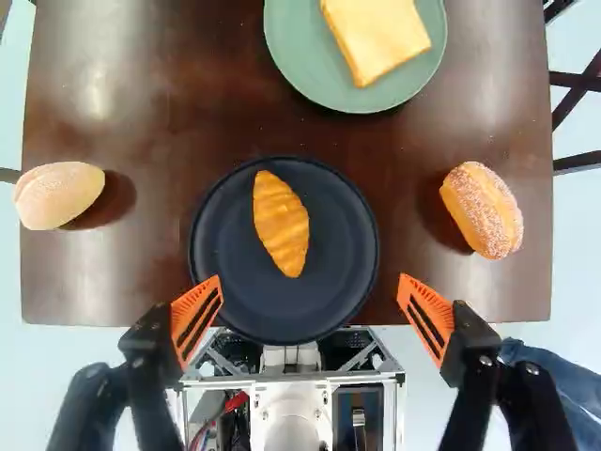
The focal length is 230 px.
Measured along its longest side, the sugar-flecked orange bun located at (482,209) is about 5.3 inches.
The estimated depth of the sugar-flecked orange bun located at (482,209) from the camera is 11.0 inches.
Measured from the camera, the round green plate is 12.2 inches away.
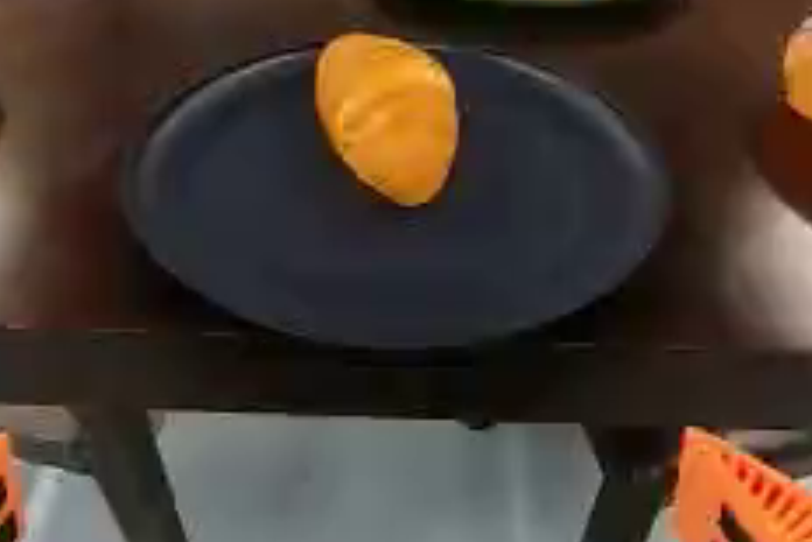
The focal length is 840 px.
The estimated depth of the round black plate from the camera is 15.2 inches.
Measured from the camera, the golden croissant is 15.2 inches away.
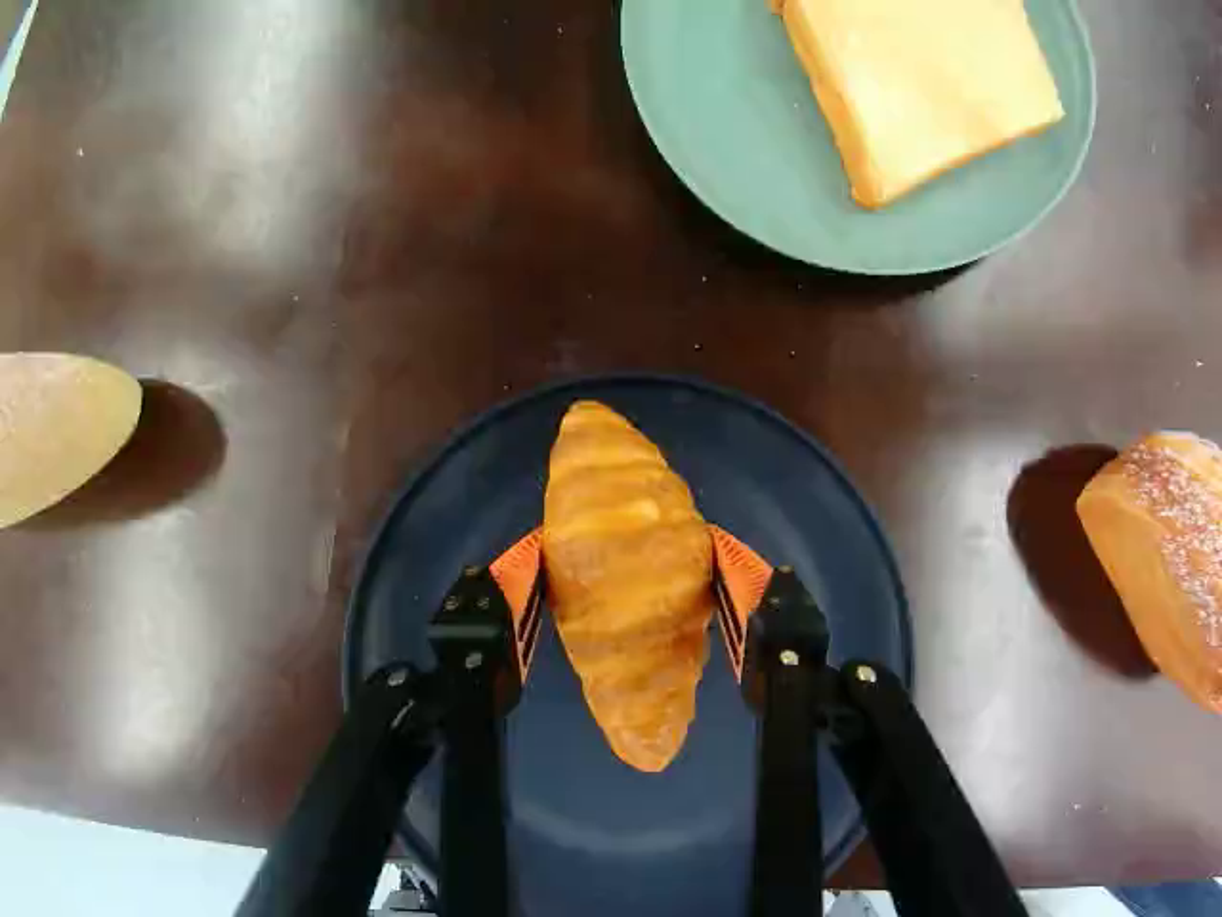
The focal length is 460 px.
The estimated depth of the green plate from the camera is 9.2 inches.
Measured from the camera, the croissant is 6.2 inches away.
